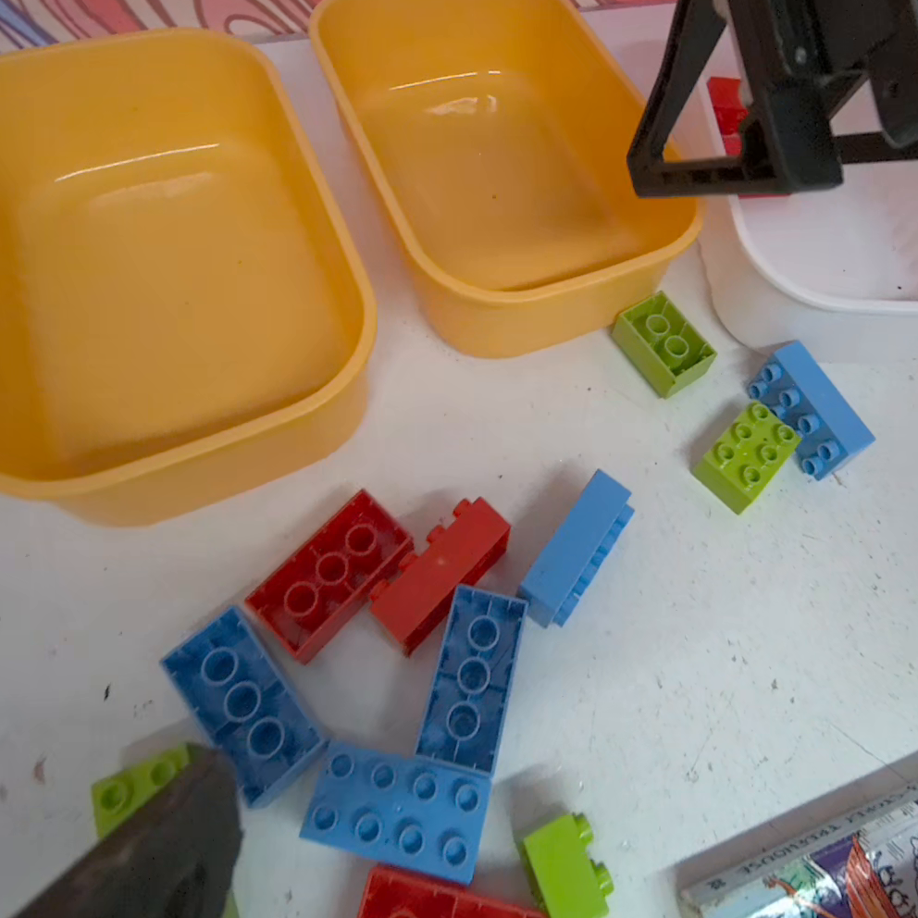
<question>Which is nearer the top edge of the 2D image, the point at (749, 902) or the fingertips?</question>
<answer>the fingertips</answer>
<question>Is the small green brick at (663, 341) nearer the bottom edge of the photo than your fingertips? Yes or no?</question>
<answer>no</answer>
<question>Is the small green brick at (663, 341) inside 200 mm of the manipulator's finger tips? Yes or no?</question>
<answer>no</answer>
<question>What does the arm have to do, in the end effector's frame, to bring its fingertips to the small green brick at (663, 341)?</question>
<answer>73 mm right, then 24 mm down, then 270 mm forward</answer>
